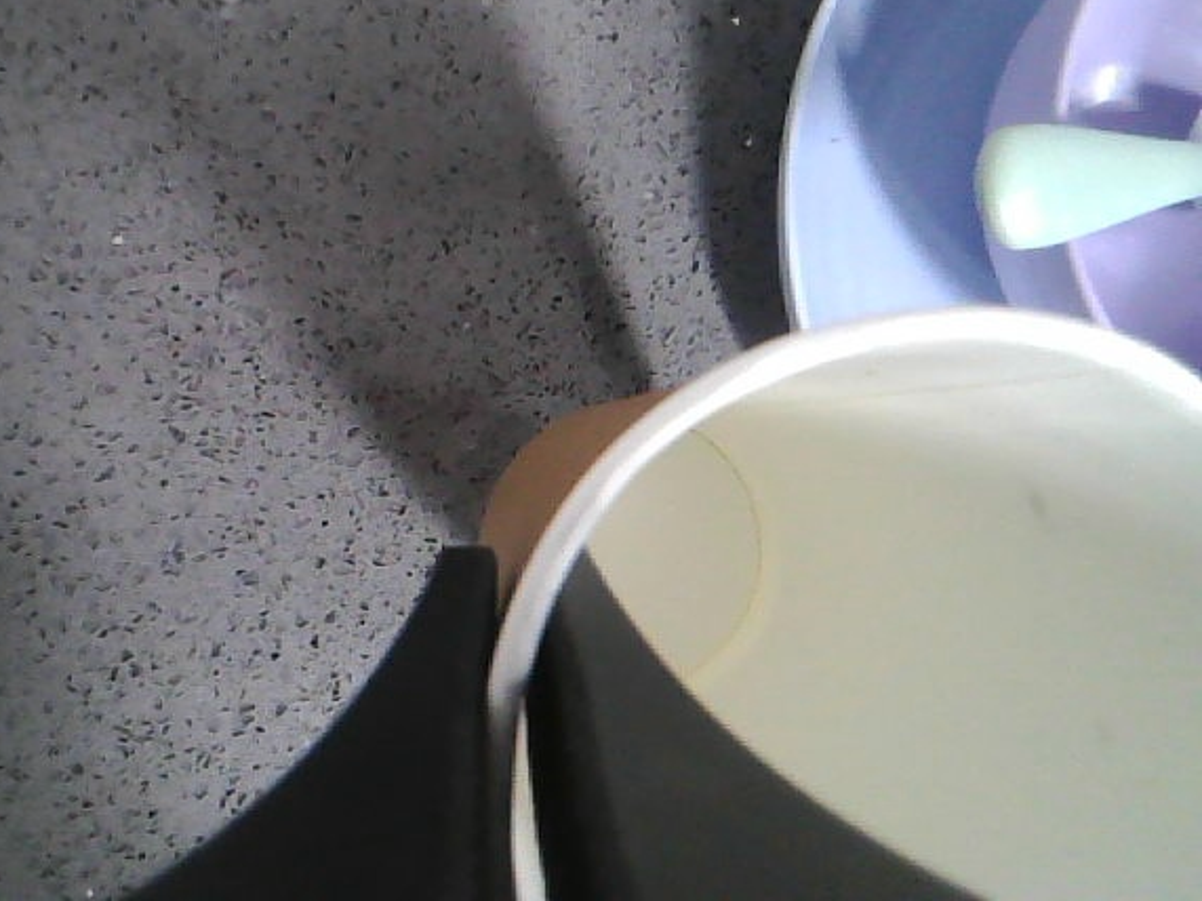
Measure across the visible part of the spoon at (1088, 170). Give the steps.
Physical size ≈ 1.8 cm
Opposite edges: (1087, 129), (1091, 232)
Apparent size = √((1091 − 1087)² + (232 − 129)²) = 103 px
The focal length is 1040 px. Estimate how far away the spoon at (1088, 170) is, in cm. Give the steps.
Depth = focal length × physical size ÷ apparent size = 1040 × 1.8 ÷ 103 = 18.2 cm
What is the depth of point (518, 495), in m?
0.214
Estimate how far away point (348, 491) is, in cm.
23.4
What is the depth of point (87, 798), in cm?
22.2
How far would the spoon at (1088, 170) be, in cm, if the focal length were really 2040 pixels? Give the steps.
Depth = focal length × physical size ÷ apparent size = 2040 × 1.8 ÷ 103 = 35.7 cm
